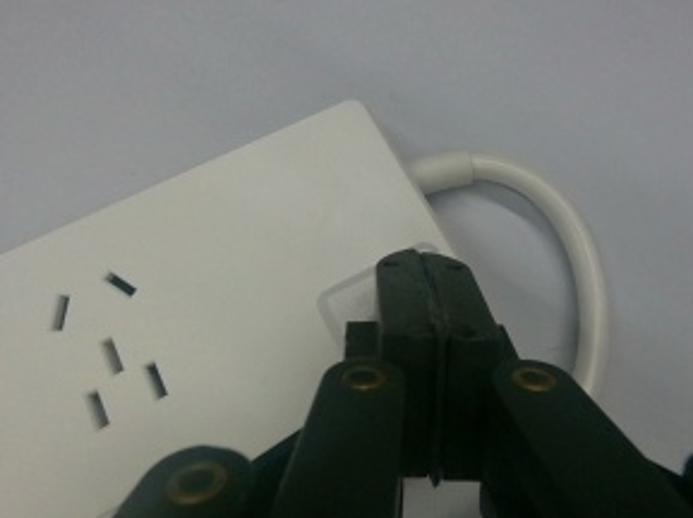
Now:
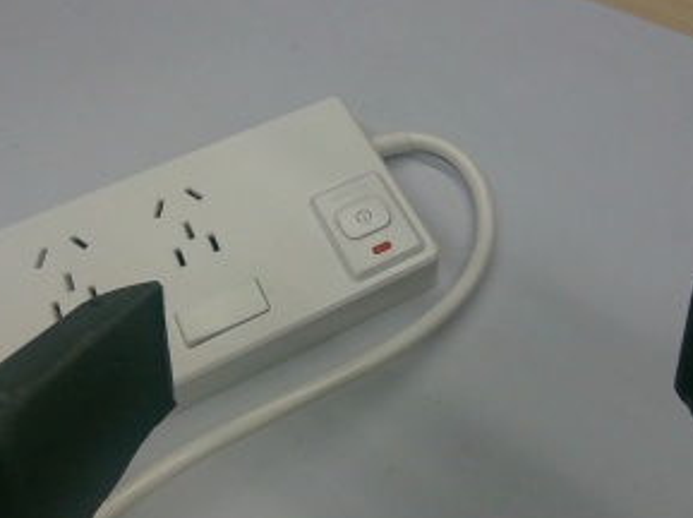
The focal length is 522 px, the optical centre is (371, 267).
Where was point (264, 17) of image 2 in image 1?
out of view
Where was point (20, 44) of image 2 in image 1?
out of view
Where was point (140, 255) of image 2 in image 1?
[27, 404]
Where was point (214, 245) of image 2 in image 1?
[157, 386]
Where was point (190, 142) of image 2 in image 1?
[122, 160]
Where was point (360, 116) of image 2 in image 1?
[386, 116]
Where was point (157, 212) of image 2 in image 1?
[57, 319]
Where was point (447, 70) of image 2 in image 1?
[516, 39]
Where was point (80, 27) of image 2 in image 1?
out of view
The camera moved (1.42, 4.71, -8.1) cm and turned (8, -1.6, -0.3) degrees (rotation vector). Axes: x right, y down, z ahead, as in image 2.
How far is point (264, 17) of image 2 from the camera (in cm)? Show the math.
In image 1: out of view, so can't triangulate
Depth by eye: about 27.4 cm
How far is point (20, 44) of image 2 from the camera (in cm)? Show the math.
In image 1: out of view, so can't triangulate
Depth by eye: about 27.2 cm
